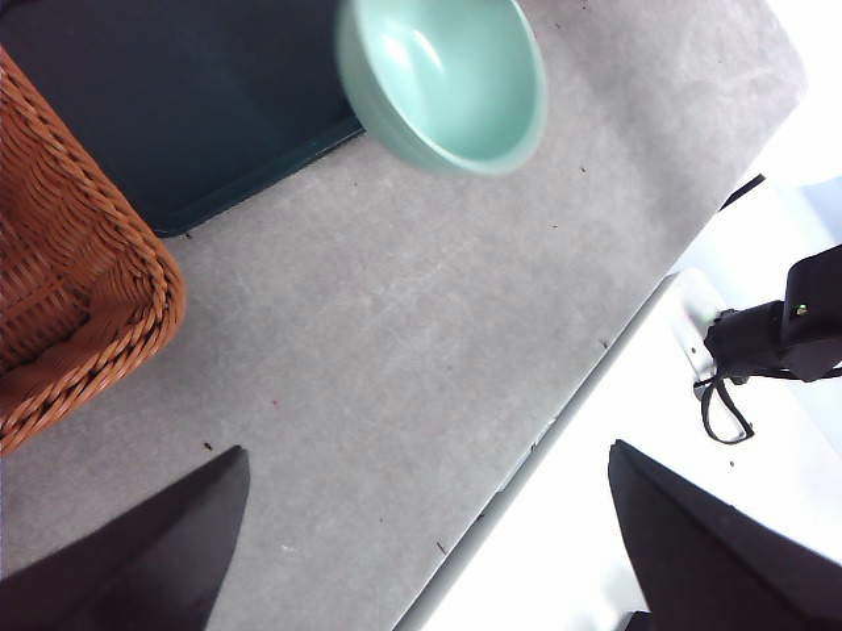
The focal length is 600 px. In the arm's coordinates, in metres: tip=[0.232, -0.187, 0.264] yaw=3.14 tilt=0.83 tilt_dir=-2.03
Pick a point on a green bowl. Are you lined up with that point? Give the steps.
Green bowl: pixel (442, 75)
Spot straight below the gripper: (239, 513)
Error right in the image ≈ 0.109 m
Error up in the image ≈ 0.316 m
Image right, in the arm's axes = (cos(yaw), sin(yaw)) = (cos(3.14), sin(3.14)) = (-1.000, 0.002)
Image up, in the arm's axes = (-sin(yaw), cos(yaw)) = (-0.002, -1.000)
Move = error right × image right + error up × image up = 0.109 × (-1.000, 0.002) + 0.316 × (-0.002, -1.000) = (-0.110, -0.316) m
Target = tip + move = (0.232, -0.187) + (-0.110, -0.316) = (0.122, -0.503) m
Length of the move = √((-0.110)² + (-0.316)²) = 0.335 m
Lined up (within 0.02 m)? 0.335 ≥ 0.02, so no
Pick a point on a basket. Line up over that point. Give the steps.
Basket: pixel (92, 285)
Spot straight below the gripper: (239, 513)
Error right in the image ≈ -0.088 m
Error up in the image ≈ 0.106 m
Image right, in the arm's axes = (cos(yaw), sin(yaw)) = (cos(3.14), sin(3.14)) = (-1.000, 0.002)
Image up, in the arm's axes = (-sin(yaw), cos(yaw)) = (-0.002, -1.000)
Move = error right × image right + error up × image up = -0.088 × (-1.000, 0.002) + 0.106 × (-0.002, -1.000) = (0.088, -0.106) m
Target = tip + move = (0.232, -0.187) + (0.088, -0.106) = (0.320, -0.293) m
Length of the move = √(0.088² + (-0.106)²) = 0.138 m
Lined up before moving (within 0.02 m)? 0.138 ≥ 0.02, so no
